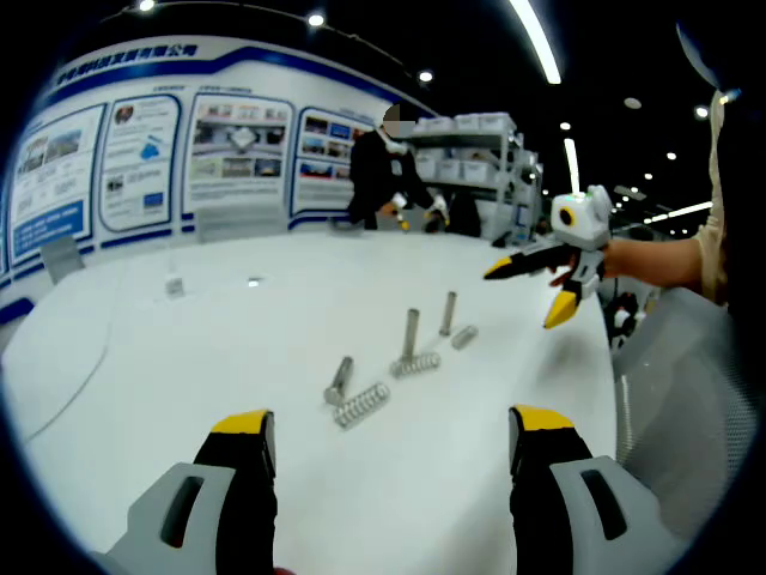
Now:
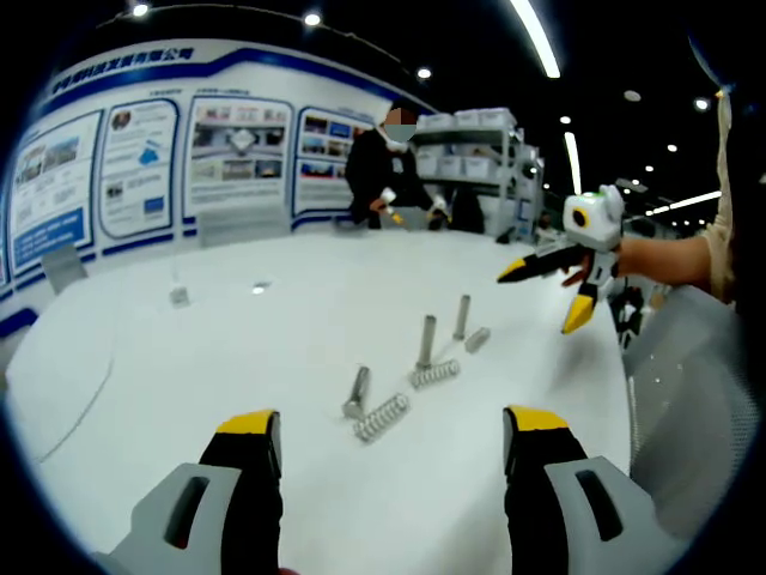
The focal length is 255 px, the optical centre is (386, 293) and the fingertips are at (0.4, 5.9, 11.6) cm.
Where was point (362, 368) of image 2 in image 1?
[346, 358]
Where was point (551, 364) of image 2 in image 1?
[537, 361]
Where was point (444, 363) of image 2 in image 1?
[426, 355]
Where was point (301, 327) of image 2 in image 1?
[291, 320]
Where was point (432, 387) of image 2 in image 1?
[413, 377]
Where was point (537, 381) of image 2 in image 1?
[523, 377]
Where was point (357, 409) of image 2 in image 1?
[338, 395]
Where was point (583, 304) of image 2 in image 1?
[566, 300]
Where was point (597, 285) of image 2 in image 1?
[582, 282]
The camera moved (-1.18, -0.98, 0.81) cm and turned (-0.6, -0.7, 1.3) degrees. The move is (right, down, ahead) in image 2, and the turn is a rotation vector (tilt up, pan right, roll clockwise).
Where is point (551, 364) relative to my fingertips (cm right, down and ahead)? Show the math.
In image 1: (537, 361)
Lens distortion: too large to triangulate
Depth: about 26.0 cm
Right of the camera: about 20.5 cm
Down from the camera: about 8.8 cm
From the fingertips = (right, down, depth) - fingertips = (20.5, 8.8, 26.0) - (0.4, 5.9, 11.6) = (20.1, 2.9, 14.4) cm
Is that point where the fingertips would close? no
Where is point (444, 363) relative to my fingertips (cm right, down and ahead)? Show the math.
In image 1: (426, 355)
Lens distortion: small
Corrected for the turn = (426, 355) rotated by (0.6, 0.7, -1.3) degrees = (430, 351)
Disparity in x = 430 - 444 = -14 px
Pixels from centre = 430 - 386 = 44 px
Depth = (focal length * move right - pixels from centre * move ahead) / disparity = (255 * (-1.18) - 44 * 0.81) / (-14) = (-300.9 - 35.64) / (-14) = -336.54 / (-14) = 24.0 cm
Right of the camera: about 5.8 cm
Down from the camera: about 6.9 cm
From the fingertips = (right, down, depth) - fingertips = (5.8, 6.9, 24.0) - (0.4, 5.9, 11.6) = (5.4, 1.0, 12.4) cm
Is that point where the fingertips would close? no
